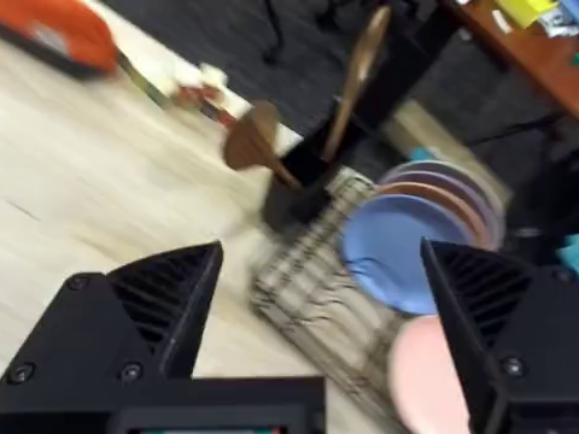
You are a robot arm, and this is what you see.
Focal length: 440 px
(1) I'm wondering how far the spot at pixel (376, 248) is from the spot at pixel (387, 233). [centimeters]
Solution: 2.8 centimeters
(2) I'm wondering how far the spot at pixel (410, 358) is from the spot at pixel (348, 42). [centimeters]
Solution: 195.7 centimeters
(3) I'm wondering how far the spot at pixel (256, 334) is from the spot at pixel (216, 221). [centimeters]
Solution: 15.4 centimeters
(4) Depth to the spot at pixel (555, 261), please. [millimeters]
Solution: 1791 millimeters
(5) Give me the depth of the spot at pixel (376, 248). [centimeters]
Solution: 57.3 centimeters
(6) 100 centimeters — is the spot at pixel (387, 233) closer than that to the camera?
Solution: yes
